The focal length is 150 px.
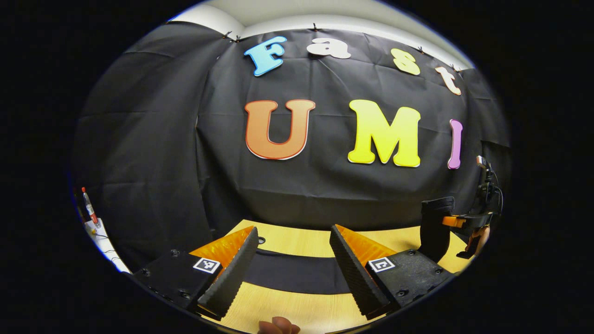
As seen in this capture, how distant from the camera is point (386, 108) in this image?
0.49 m

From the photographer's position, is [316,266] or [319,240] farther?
[319,240]

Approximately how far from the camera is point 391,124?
0.50m

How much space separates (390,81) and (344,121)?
36.8cm

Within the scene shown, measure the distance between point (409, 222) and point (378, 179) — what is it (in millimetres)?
337

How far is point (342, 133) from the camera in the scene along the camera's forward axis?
1.783 ft

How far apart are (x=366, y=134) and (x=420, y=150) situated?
28.1 cm

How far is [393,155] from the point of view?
51.4 cm

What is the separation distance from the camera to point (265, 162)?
23.85 inches

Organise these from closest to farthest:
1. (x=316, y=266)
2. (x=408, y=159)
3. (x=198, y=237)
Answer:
(x=316, y=266), (x=408, y=159), (x=198, y=237)

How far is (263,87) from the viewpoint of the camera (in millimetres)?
586

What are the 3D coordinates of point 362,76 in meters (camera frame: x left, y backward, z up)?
(-0.303, -0.497, 0.486)

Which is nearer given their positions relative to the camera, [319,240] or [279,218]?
[319,240]

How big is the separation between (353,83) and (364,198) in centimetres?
56.8

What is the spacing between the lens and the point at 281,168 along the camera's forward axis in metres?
0.60

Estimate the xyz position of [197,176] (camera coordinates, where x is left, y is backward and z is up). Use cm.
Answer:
(48.9, -62.8, -3.3)

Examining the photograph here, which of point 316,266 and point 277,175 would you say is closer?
point 316,266

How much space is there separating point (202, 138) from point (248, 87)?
0.36m

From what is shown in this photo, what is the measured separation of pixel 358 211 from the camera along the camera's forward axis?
0.57 meters

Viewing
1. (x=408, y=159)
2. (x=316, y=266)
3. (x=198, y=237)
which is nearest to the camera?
(x=316, y=266)

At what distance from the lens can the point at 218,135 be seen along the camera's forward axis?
601mm

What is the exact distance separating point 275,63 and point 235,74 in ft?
0.73

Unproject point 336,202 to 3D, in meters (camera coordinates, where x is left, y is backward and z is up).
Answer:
(-0.168, -0.577, -0.147)
